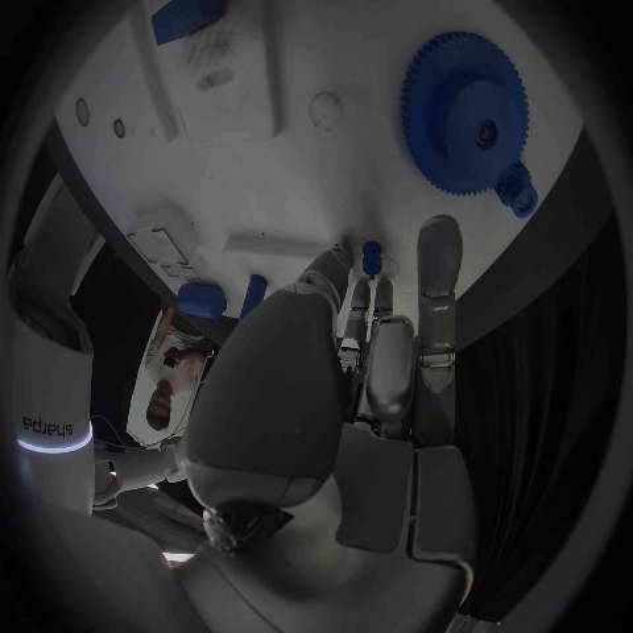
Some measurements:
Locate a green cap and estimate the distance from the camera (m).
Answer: I can't answer that: there isn't a green cap in the photo.
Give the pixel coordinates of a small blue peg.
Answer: (371, 255)
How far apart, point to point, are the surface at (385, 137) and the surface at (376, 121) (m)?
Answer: A straight line from the surface at (385, 137) to the surface at (376, 121) would be 0.008 m long.
